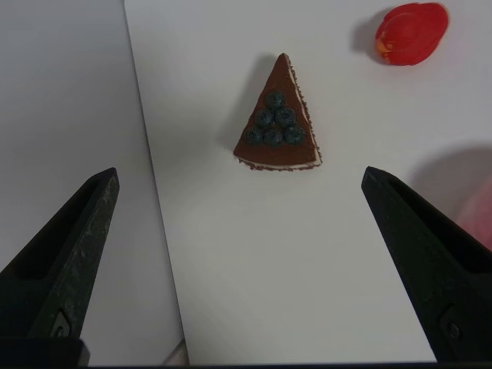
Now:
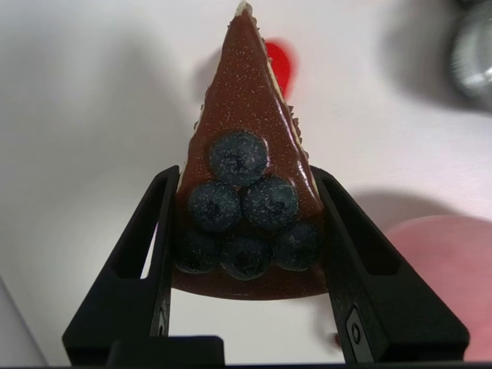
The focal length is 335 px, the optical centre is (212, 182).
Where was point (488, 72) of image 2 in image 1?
out of view
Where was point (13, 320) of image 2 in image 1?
[153, 203]
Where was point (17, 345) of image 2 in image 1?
[152, 223]
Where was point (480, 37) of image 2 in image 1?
out of view
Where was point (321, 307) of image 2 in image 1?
hidden
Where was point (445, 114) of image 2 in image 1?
out of view
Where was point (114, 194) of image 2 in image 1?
hidden
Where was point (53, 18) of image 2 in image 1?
out of view
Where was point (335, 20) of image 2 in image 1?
out of view
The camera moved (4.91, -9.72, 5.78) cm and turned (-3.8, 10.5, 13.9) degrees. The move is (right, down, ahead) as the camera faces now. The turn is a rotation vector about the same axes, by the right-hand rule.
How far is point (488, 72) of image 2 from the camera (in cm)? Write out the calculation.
Same point in image 1: out of view, so can't triangulate
Estimated depth: about 17.4 cm
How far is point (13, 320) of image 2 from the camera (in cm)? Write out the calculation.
Same point in image 1: (153, 203)
Lens distortion: small
With the camera's turn undone = (153, 203) rotated by (3.8, -10.5, -13.9) degrees = (92, 203)
Parallax in y = 203 - 320 = -117 px
Pixels from centre = 203 - 182 = 21 px
Depth = (focal length * move down - pixels from centre * move ahead) / parallax = (335 * (-9.72) - 21 * 5.78) / (-117) = (-3256.2 - 121.38) / (-117) = -3377.58 / (-117) = 28.9 cm
